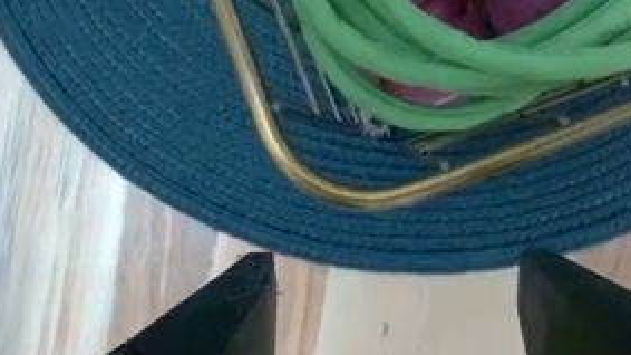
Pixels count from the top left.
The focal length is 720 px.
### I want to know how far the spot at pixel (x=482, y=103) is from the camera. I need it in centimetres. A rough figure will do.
around 19 centimetres

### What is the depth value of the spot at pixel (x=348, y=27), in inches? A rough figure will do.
around 7 inches

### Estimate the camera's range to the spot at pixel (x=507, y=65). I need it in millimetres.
around 167 millimetres

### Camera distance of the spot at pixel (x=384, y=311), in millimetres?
around 269 millimetres

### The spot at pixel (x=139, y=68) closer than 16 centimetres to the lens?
no

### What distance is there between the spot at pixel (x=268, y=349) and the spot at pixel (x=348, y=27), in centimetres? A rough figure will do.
around 10 centimetres

